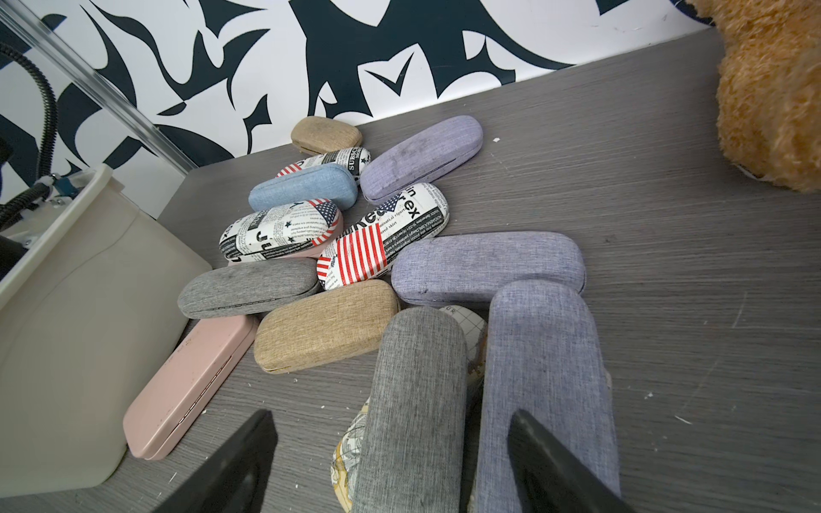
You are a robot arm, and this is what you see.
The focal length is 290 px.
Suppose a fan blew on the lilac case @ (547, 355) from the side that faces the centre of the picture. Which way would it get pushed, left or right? right
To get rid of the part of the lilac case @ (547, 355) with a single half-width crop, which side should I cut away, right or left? right
